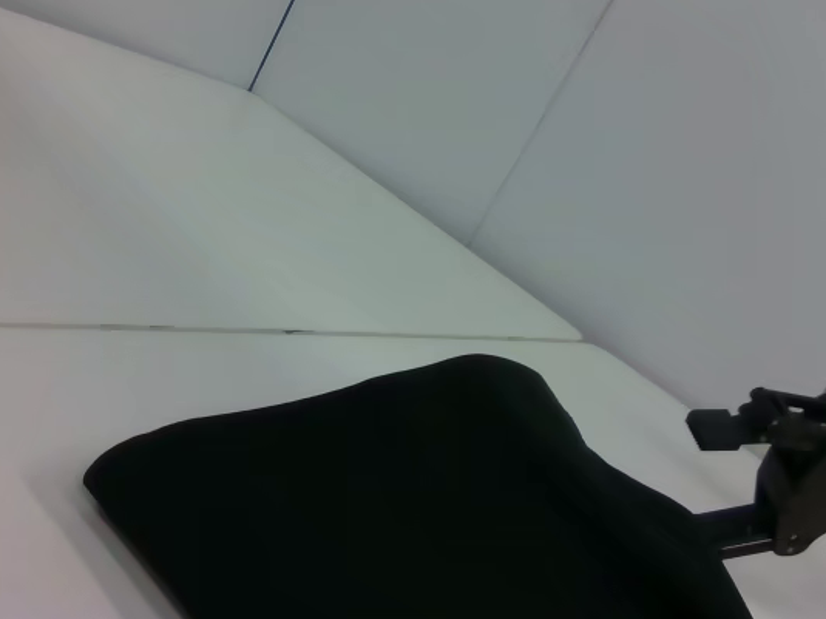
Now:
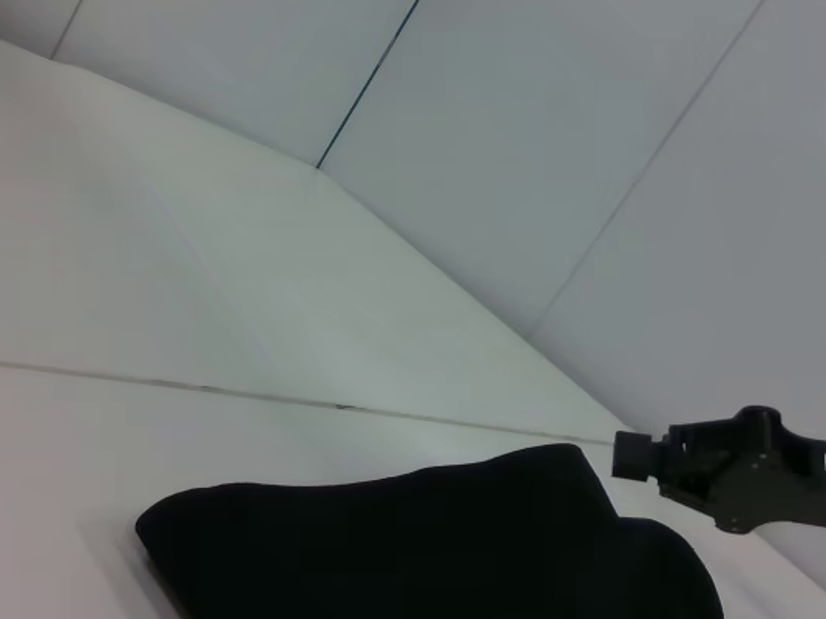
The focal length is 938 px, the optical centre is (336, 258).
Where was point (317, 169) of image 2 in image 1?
[249, 92]
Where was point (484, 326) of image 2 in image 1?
[425, 237]
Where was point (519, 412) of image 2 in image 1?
[462, 318]
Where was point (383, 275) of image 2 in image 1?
[323, 196]
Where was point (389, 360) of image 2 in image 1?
[333, 280]
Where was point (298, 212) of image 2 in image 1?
[233, 139]
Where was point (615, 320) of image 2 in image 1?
[550, 220]
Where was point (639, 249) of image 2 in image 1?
[570, 149]
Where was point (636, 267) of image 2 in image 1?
[568, 167]
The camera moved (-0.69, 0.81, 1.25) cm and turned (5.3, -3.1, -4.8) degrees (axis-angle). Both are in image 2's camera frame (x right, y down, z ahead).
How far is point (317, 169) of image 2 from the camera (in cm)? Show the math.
In image 1: (249, 92)
Lens distortion: small
Corrected for the turn = (249, 92) rotated by (-5.3, 3.1, 4.8) degrees = (311, 176)
Parallax in y = 176 − 169 = 7 px, too small to triangulate
Estimated depth ≈ 120.7 cm
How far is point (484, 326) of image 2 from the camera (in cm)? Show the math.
In image 1: (425, 237)
Lens distortion: small
Corrected for the turn = (425, 237) rotated by (-5.3, 3.1, 4.8) degrees = (475, 334)
Parallax in x = 475 − 484 = -9 px, too small to triangulate
Estimated depth ≈ 95.0 cm
